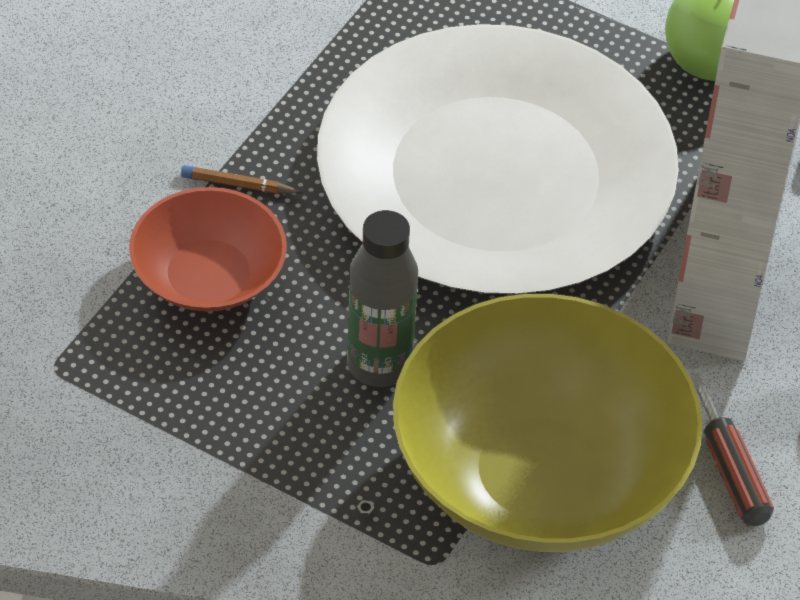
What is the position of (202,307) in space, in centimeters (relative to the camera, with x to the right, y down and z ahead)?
(-13.1, 0.5, 179.0)

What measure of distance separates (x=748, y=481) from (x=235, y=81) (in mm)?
500

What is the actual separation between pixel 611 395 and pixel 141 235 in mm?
339

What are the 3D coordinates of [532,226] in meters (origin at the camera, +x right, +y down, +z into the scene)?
(0.093, -0.051, 1.880)

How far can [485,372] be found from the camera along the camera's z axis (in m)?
1.774

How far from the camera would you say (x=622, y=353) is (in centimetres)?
176.5

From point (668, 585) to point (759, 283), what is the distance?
0.208m

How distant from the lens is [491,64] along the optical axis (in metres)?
1.966

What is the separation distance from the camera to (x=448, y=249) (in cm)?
186.0

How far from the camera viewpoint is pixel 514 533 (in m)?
1.708

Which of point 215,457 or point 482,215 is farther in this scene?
point 482,215

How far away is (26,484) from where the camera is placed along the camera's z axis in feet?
5.681

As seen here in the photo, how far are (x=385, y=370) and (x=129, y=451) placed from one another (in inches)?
6.95

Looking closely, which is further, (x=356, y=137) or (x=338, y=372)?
(x=356, y=137)

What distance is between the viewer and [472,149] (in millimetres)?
1924

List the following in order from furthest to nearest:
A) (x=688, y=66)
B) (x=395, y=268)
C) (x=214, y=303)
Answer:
1. (x=688, y=66)
2. (x=214, y=303)
3. (x=395, y=268)

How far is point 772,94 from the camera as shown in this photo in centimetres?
162.0

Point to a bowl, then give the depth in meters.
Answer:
[207, 248], 1.857 meters

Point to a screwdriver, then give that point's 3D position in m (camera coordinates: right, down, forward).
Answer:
(735,464), at (0.217, 0.106, 1.737)
